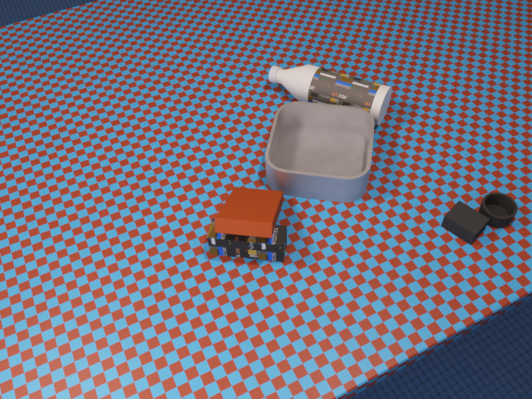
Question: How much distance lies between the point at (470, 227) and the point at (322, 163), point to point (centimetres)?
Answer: 24.3

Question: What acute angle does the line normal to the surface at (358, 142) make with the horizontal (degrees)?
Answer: 90

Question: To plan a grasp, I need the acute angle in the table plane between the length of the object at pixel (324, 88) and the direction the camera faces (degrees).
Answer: 60

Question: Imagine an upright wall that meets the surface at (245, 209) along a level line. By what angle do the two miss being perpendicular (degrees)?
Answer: 30

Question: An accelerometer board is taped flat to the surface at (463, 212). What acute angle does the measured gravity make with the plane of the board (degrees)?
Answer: 90

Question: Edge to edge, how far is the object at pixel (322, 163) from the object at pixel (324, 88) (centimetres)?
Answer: 1.0

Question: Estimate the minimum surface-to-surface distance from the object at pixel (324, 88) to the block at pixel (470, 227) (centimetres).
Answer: 19.4

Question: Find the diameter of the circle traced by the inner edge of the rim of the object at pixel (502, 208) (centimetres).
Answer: 4.1

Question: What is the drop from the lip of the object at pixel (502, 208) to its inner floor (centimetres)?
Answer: 2.1

